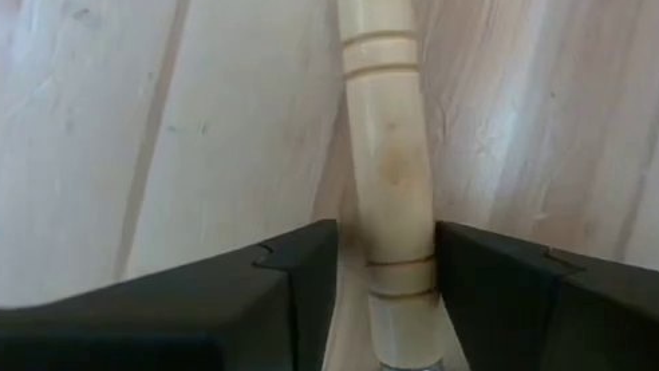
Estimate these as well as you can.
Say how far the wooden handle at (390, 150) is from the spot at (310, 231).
about 2.3cm
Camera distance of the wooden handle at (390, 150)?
about 9.1cm
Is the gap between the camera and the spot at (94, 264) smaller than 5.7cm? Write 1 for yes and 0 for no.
0
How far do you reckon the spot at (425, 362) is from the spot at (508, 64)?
about 7.1cm
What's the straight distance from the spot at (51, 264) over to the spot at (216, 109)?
about 5.9cm
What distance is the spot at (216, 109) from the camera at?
about 10.7cm
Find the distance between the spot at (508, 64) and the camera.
about 10.0cm
